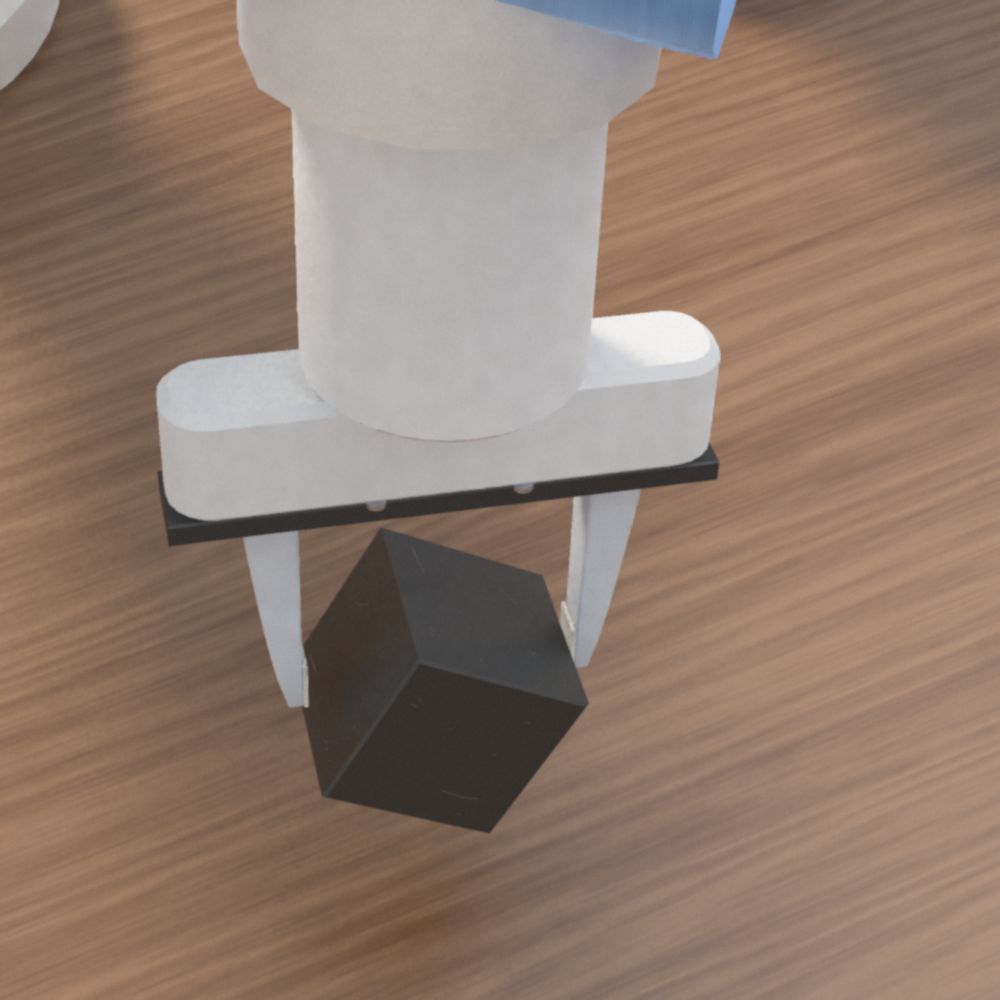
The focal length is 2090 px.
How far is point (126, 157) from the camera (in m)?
0.729
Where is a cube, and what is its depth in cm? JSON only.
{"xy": [437, 684], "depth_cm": 49.0}
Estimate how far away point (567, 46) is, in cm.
37.2
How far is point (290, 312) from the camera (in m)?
0.700
